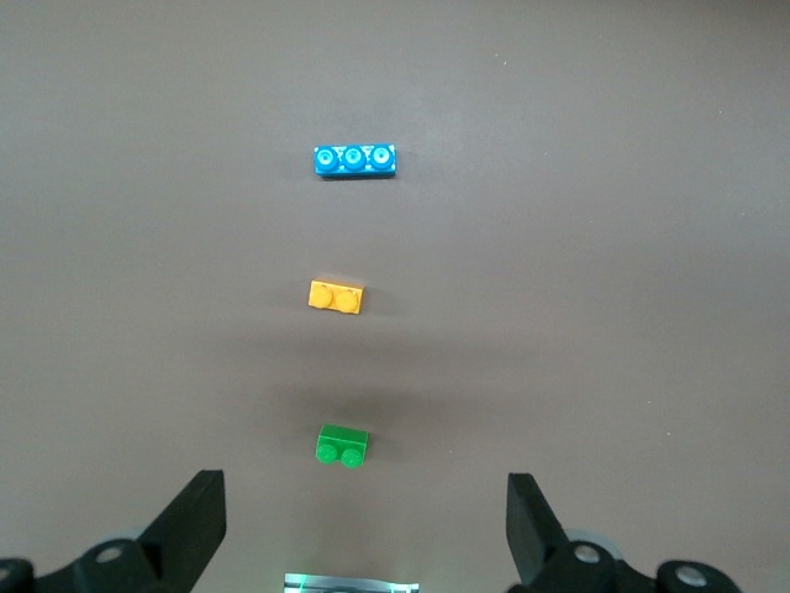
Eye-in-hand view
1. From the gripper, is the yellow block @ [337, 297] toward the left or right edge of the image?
left
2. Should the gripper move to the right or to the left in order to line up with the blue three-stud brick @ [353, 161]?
left
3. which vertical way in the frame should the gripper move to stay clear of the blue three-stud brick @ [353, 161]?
down
